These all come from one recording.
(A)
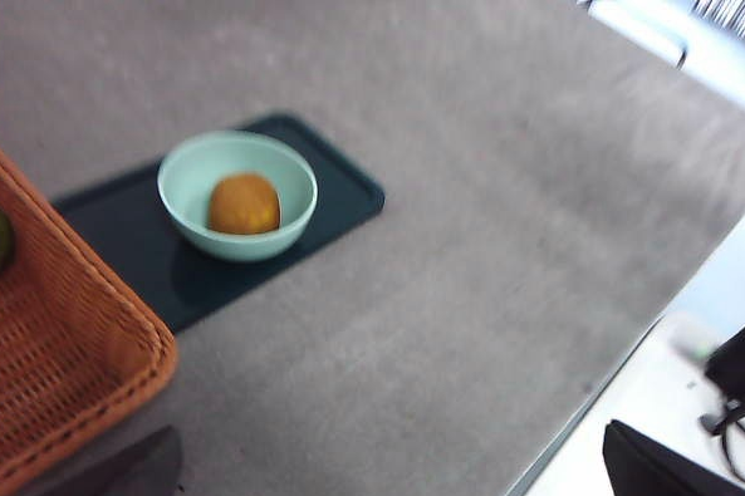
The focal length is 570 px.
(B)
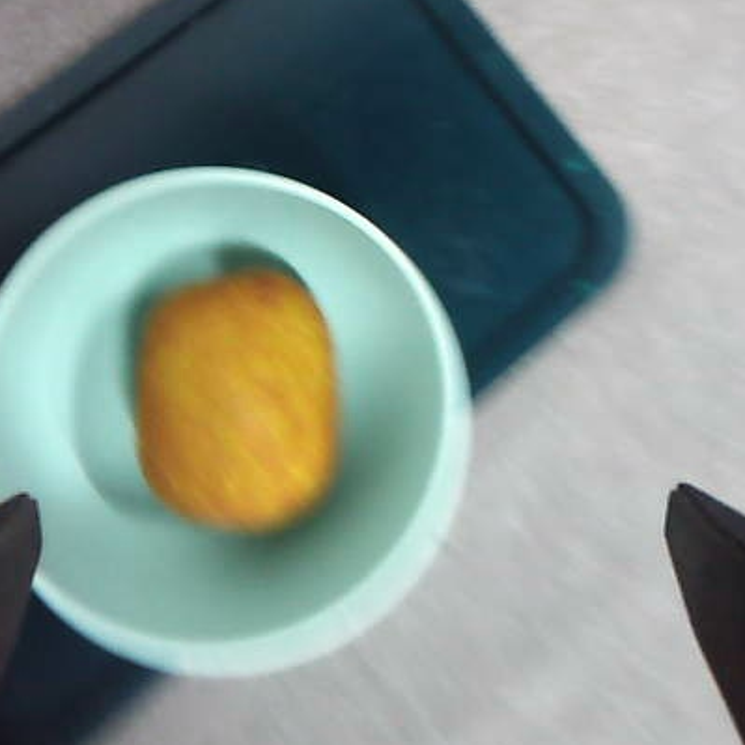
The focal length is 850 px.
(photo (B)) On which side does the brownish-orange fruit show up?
left

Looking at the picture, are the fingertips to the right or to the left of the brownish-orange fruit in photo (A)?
right

